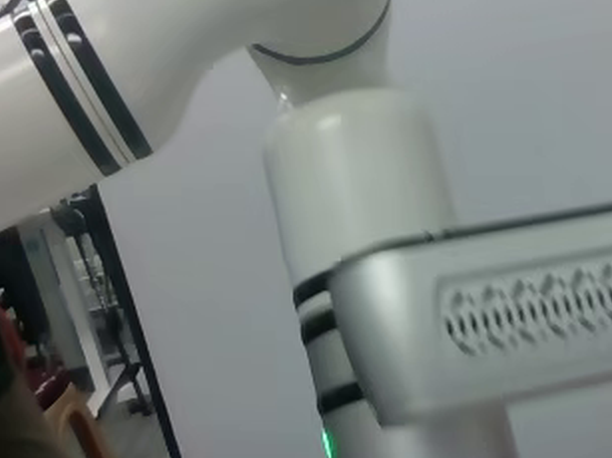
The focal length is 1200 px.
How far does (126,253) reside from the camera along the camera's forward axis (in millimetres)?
898

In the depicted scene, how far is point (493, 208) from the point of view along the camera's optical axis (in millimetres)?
835

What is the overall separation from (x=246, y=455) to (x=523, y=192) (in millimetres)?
293

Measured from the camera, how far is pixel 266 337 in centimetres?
89.3

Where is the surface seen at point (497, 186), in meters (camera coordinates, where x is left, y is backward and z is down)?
(-0.132, -0.831, -0.030)

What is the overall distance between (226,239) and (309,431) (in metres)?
0.158

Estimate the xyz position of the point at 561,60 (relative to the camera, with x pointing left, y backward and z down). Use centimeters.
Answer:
(-17.0, -80.2, -11.3)

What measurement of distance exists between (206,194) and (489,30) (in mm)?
231

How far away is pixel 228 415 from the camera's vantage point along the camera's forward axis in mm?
914

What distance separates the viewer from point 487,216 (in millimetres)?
837

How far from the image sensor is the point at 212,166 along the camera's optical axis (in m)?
0.868

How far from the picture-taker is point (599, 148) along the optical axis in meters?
0.810

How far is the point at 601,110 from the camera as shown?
804 millimetres

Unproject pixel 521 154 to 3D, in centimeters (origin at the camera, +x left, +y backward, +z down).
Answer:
(-14.7, -82.2, -5.2)

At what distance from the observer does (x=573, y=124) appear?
810mm
